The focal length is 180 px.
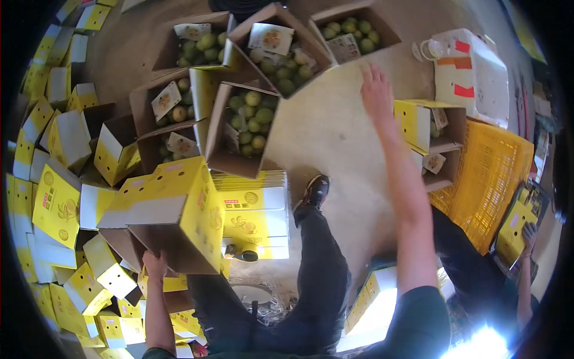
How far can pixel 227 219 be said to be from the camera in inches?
30.55

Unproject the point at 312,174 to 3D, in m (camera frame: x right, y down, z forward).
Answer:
(0.116, -0.008, 0.859)

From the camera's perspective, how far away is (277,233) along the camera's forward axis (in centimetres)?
81.4

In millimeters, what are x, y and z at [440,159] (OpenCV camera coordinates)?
(730, -80, 647)

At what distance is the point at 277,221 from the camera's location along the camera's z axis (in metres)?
0.774

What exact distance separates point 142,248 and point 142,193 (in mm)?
169

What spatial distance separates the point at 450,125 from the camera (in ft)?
2.055

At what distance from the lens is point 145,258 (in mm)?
380

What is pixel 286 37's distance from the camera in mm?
472

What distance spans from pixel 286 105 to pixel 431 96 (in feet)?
2.744

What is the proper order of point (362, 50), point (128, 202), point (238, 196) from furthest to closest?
point (238, 196), point (362, 50), point (128, 202)

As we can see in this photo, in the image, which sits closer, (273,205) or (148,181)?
(148,181)

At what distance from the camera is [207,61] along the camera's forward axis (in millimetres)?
519

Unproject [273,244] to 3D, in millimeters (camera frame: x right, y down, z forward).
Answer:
(-70, 331, 846)

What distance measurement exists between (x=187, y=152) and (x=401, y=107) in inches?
36.24

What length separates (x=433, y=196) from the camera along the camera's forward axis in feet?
2.786

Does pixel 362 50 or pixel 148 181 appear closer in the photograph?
pixel 148 181

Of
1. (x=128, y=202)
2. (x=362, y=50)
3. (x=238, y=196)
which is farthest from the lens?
(x=238, y=196)

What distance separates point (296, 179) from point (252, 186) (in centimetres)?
22.9

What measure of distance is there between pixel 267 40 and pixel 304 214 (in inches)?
26.45

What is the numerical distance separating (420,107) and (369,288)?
117.1 cm

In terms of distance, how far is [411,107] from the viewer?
1.984ft

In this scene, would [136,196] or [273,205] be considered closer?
[136,196]
